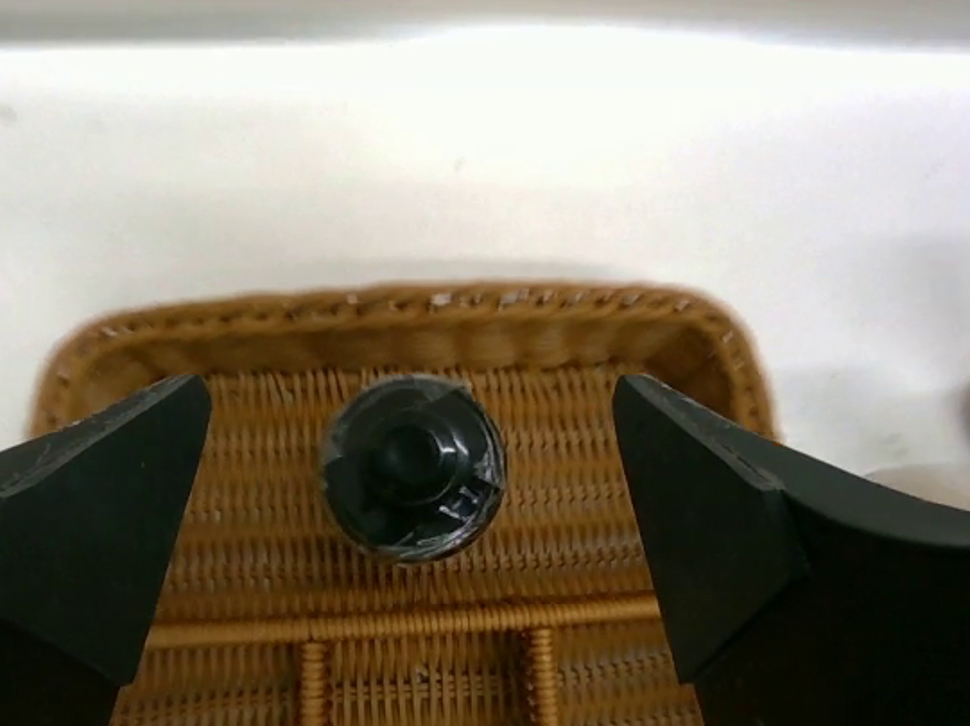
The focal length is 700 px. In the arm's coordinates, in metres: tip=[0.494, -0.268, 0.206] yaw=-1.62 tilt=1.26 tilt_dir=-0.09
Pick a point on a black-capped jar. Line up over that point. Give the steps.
Black-capped jar: at (413, 450)
Going straight down, the gripper lands at: (394, 444)
Offset right in the image ≈ 0.006 m
Offset up in the image ≈ -0.002 m
Image right, in the arm's axes = (cos(yaw), sin(yaw)) = (cos(-1.62), sin(-1.62)) = (-0.049, -0.999)
Image up, in the arm's axes = (-sin(yaw), cos(yaw)) = (0.999, -0.049)
Move = offset right × image right + offset up × image up = 0.006 × (-0.049, -0.999) + (-0.002) × (0.999, -0.049) = (-0.002, -0.006) m
Target = tip + move = (0.494, -0.268) + (-0.002, -0.006) = (0.492, -0.274) m
Distance to move = √((-0.002)² + (-0.006)²) = 0.006 m
Lined up to begin with (within 0.02 m)? 0.006 < 0.02, so yes
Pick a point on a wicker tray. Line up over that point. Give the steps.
Wicker tray: at (282, 633)
Going straight down, the gripper lands at: (394, 444)
Offset right in the image ≈ -0.035 m
Offset up in the image ≈ -0.054 m
Image right, in the arm's axes = (cos(yaw), sin(yaw)) = (cos(-1.62), sin(-1.62)) = (-0.049, -0.999)
Image up, in the arm's axes = (-sin(yaw), cos(yaw)) = (0.999, -0.049)
Move = offset right × image right + offset up × image up = -0.035 × (-0.049, -0.999) + (-0.054) × (0.999, -0.049) = (-0.052, 0.038) m
Target = tip + move = (0.494, -0.268) + (-0.052, 0.038) = (0.442, -0.230) m
Distance to move = √((-0.052)² + 0.038²) = 0.064 m
Lined up to begin with (within 0.02 m)? 0.064 ≥ 0.02, so no
